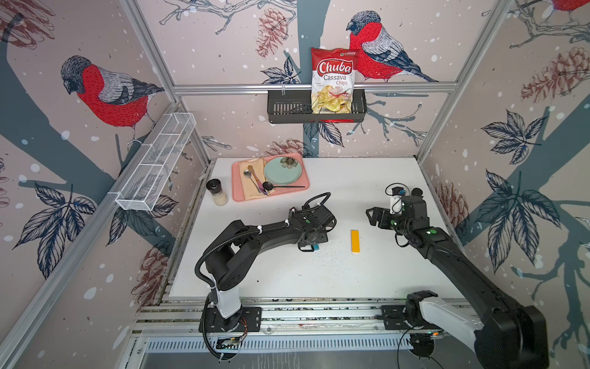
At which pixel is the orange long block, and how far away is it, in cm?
(355, 236), 94.3 cm
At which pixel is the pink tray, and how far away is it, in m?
(303, 182), 1.122 m
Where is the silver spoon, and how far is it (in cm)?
(247, 173), 114.2 cm
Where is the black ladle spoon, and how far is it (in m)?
(266, 185), 1.087 m
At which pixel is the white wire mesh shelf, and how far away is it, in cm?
(139, 190), 70.9 cm
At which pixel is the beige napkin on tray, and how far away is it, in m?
(251, 192), 1.077 m
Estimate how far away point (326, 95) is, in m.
0.883
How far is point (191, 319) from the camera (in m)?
0.757
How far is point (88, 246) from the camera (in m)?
0.548
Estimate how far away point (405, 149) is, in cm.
122.2
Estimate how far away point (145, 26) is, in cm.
76.0
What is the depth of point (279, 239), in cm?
55.3
